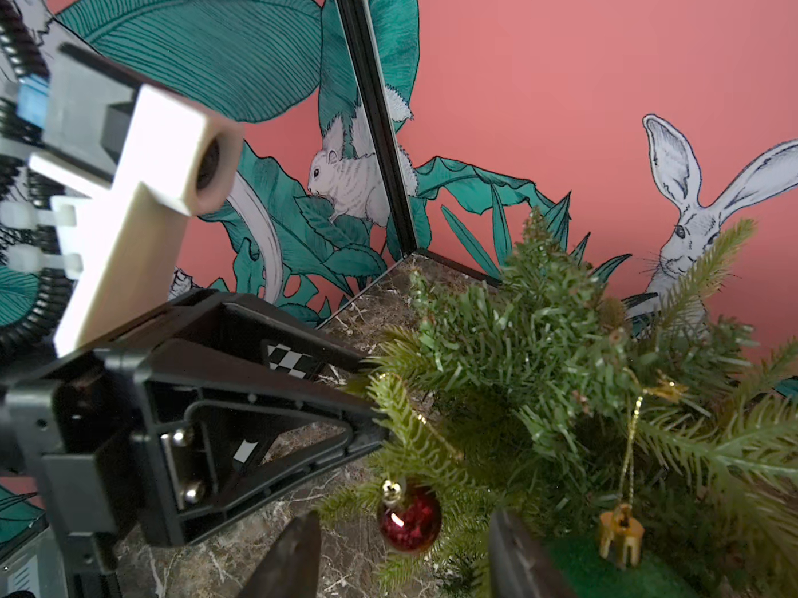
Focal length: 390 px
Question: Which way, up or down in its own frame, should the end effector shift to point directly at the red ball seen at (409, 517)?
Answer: down

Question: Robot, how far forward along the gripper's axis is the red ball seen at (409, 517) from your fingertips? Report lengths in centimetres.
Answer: 4.5

